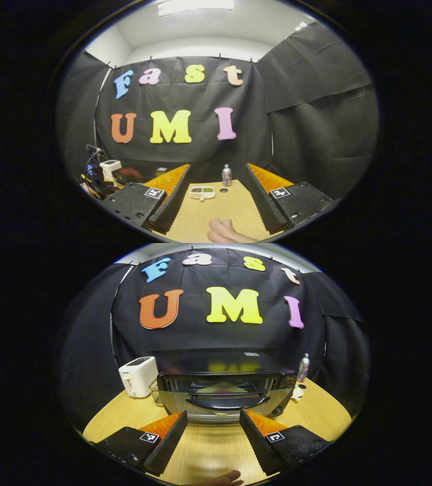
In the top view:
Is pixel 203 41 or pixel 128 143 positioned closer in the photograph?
pixel 128 143

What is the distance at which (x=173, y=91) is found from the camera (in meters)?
0.930

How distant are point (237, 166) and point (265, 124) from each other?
550 millimetres

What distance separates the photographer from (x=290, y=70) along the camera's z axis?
65.5cm

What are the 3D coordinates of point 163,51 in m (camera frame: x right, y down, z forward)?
(-0.687, -1.070, 0.978)

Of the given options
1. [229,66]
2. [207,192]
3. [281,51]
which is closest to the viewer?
[207,192]

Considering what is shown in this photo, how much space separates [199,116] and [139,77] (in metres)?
0.840

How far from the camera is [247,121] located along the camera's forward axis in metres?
1.035

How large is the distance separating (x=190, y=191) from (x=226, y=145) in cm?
54.6

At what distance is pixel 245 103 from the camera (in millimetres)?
1046

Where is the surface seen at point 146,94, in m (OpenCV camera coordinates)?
(-0.666, -0.313, 0.851)

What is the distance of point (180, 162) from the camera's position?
0.839 metres

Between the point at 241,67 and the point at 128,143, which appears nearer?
the point at 128,143

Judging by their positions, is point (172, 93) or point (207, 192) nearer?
point (207, 192)

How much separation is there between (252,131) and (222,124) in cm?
32.3

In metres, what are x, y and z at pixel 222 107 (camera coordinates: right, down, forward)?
(0.059, -0.172, 1.002)

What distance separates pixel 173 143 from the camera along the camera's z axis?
0.869 metres

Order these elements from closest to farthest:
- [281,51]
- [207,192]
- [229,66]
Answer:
[207,192]
[281,51]
[229,66]

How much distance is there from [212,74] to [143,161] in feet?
3.891

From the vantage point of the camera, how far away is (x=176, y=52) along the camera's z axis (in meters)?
1.012

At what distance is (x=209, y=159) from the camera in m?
0.902

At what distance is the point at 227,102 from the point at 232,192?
86.1 cm

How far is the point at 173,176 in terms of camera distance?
4.34 inches
